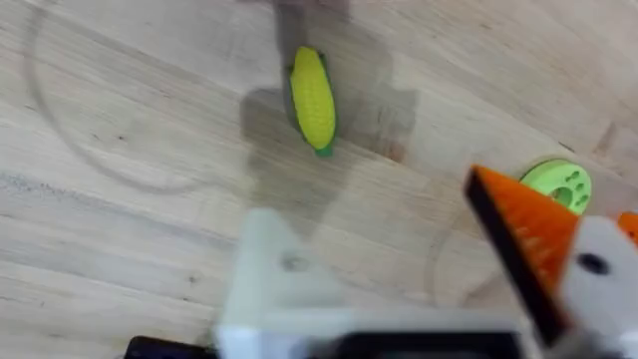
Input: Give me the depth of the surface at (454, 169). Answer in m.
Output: The depth is 0.382m.
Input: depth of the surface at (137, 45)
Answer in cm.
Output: 29.7cm, roughly.
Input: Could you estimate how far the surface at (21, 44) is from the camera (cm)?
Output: 28.3cm from the camera.
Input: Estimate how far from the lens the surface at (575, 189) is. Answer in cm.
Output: Looks like 41.4cm.
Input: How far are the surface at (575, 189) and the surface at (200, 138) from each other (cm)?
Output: Estimated: 41.2cm.
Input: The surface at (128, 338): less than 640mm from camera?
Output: Yes.
